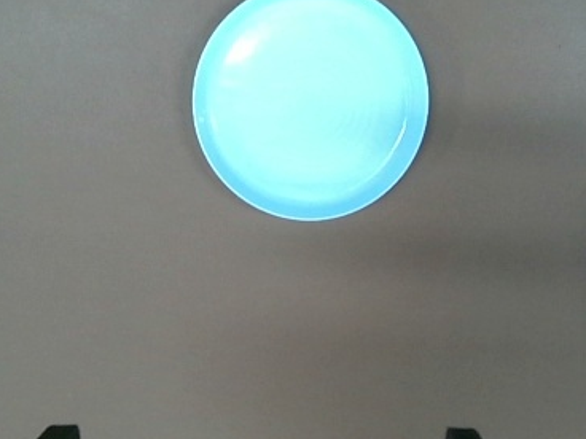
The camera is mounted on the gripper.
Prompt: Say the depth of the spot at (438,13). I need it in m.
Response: 0.488 meters from the camera.

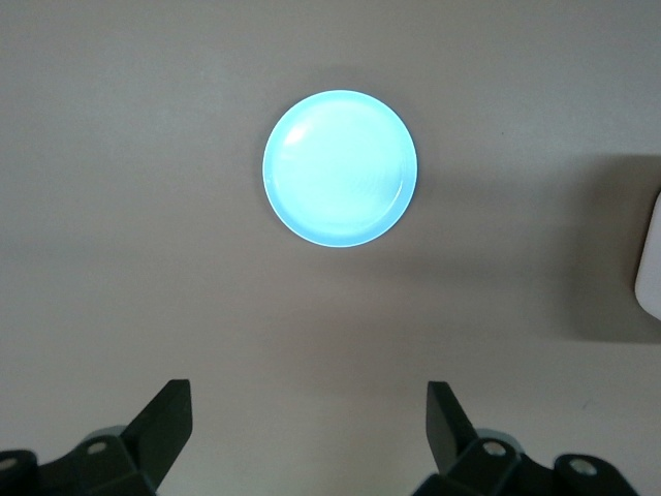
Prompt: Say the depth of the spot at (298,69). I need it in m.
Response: 0.469 meters from the camera.

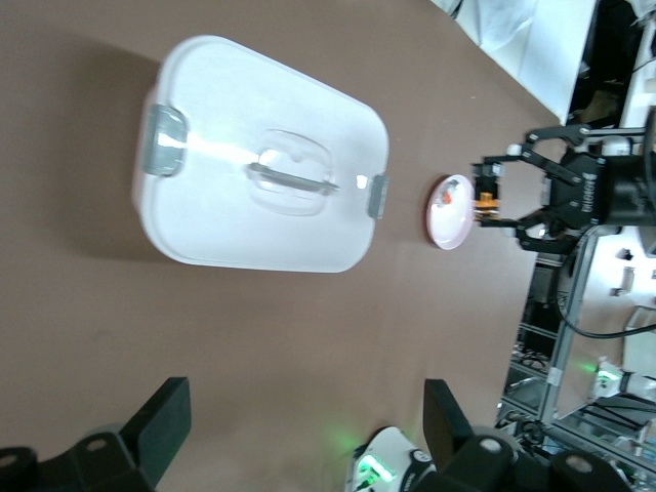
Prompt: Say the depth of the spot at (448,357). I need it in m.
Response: 1.118 meters from the camera.

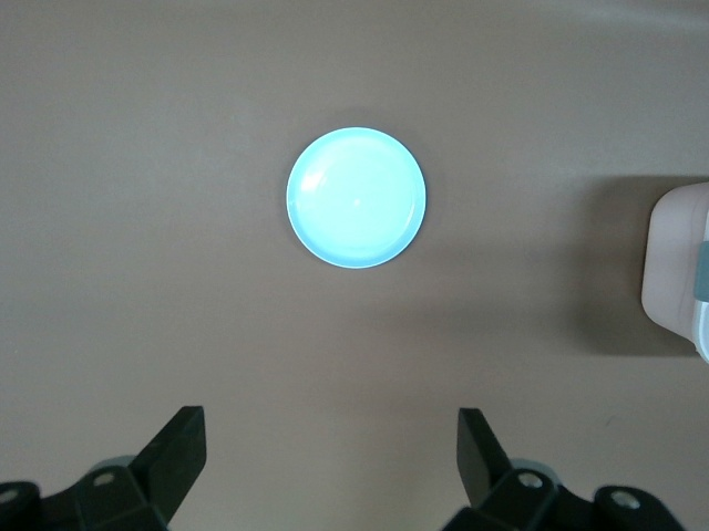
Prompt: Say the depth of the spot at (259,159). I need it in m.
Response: 0.582 meters from the camera.

